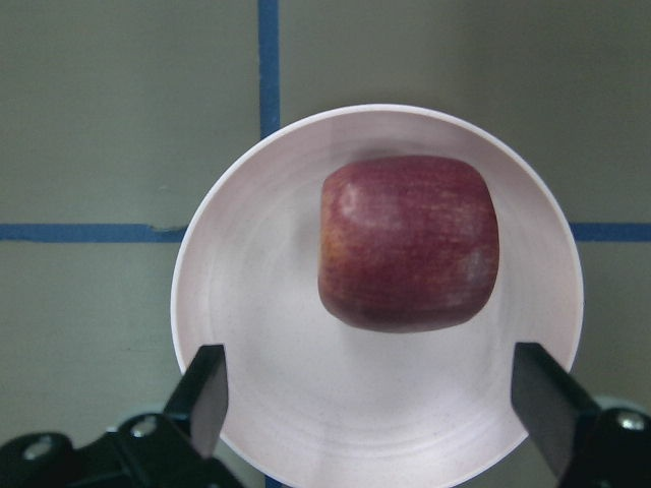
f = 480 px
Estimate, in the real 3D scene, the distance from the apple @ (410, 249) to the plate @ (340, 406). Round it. About 5 inches
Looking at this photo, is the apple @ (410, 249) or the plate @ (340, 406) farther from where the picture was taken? The plate
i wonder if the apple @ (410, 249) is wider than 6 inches No
